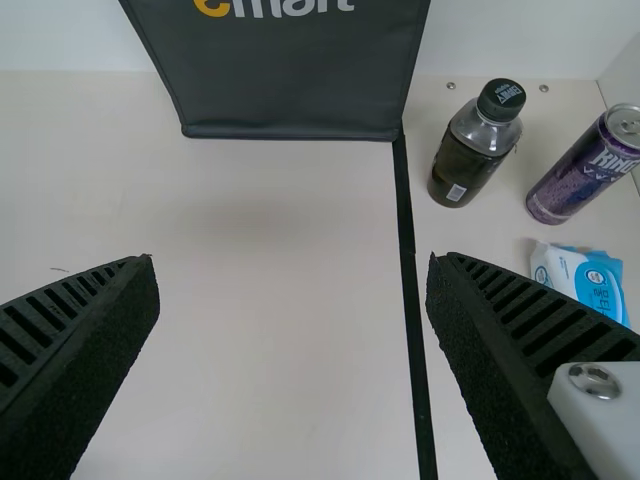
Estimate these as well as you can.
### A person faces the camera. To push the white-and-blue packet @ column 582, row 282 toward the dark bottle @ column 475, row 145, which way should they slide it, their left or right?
right

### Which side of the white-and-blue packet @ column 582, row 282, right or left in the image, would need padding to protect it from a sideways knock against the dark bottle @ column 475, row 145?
left

